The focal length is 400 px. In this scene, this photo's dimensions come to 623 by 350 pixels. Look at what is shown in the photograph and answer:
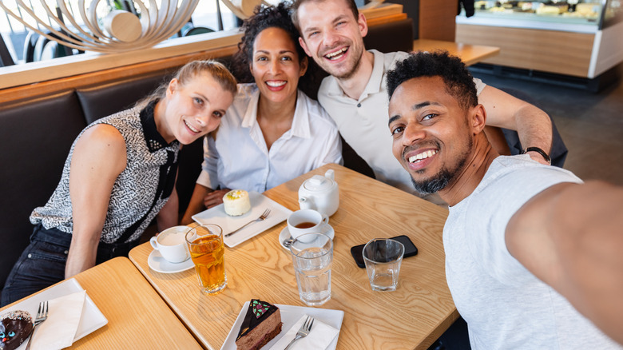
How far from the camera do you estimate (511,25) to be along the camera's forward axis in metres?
5.49

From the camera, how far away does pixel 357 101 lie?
1.92m

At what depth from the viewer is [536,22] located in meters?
5.27

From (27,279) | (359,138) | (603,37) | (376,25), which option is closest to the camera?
(27,279)

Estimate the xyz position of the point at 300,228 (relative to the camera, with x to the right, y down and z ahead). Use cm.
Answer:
(-3, 17, 127)

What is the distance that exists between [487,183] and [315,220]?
670 mm

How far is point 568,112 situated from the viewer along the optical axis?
4.52 m

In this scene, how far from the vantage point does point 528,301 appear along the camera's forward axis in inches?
28.9

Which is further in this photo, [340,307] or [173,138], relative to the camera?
[173,138]

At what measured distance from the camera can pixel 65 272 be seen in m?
1.49

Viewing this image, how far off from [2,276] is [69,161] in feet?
2.32

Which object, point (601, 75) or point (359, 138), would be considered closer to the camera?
point (359, 138)

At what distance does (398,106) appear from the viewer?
1080mm

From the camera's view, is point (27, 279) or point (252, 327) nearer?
point (252, 327)

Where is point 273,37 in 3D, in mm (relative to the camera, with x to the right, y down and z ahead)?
(-179, -647, 1870)

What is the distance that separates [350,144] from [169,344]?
4.49 feet

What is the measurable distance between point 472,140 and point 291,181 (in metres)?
0.88

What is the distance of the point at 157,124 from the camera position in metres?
1.63

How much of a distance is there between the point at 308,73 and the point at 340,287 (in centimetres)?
145

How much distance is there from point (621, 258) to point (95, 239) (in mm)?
1550

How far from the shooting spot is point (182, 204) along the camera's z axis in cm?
231

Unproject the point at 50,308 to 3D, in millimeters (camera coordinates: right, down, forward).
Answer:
(-682, 348, 1035)

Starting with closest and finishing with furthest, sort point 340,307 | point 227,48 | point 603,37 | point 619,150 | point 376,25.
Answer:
point 340,307, point 227,48, point 376,25, point 619,150, point 603,37
